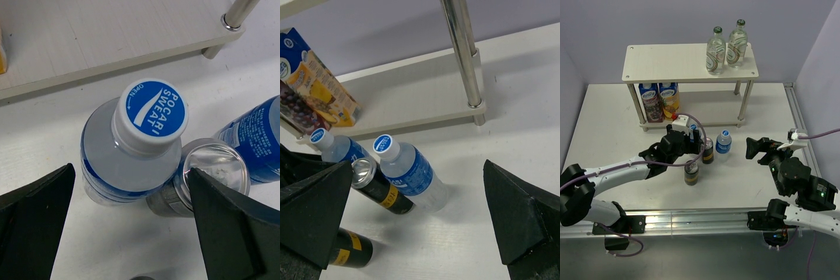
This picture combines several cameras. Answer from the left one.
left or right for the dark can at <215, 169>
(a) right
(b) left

(a) right

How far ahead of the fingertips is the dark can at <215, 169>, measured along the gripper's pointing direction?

0.6 centimetres

